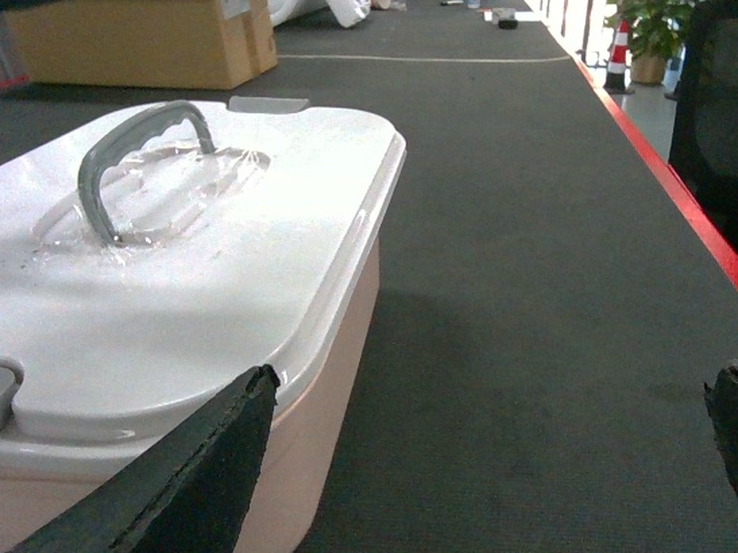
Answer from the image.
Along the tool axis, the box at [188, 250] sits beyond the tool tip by 15.3 cm.
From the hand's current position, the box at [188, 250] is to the left.
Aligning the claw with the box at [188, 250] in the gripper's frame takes 13.5 cm left and 5.8 cm down.
